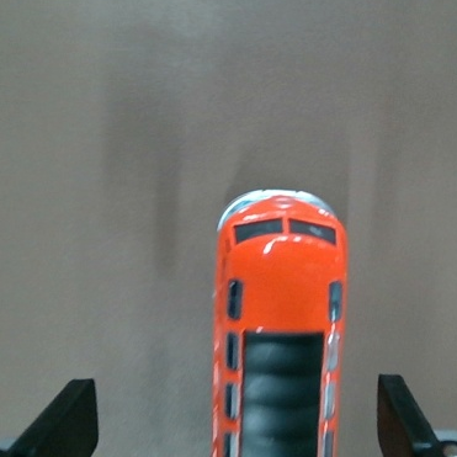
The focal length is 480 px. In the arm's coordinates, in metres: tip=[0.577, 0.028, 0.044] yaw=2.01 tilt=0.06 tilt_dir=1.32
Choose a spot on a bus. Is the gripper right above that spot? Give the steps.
Bus: at (281, 238)
Where the gripper would land: (239, 386)
Error right in the image ~ 0.015 m
Error up in the image ~ 0.051 m
Image right, in the arm's axes = (cos(yaw), sin(yaw)) = (cos(2.01), sin(2.01)) = (-0.425, 0.905)
Image up, in the arm's axes = (-sin(yaw), cos(yaw)) = (-0.905, -0.425)
Move = error right * image right + error up * image up = 0.015 * (-0.425, 0.905) + 0.051 * (-0.905, -0.425) = (-0.053, -0.008) m
New position = tip + move = (0.577, 0.028) + (-0.053, -0.008) = (0.524, 0.020) m
Length of the move = sqrt((-0.053)**2 + (-0.008)**2) = 0.054 m
Lined up (within 0.02 m)? 0.054 >= 0.02, so no
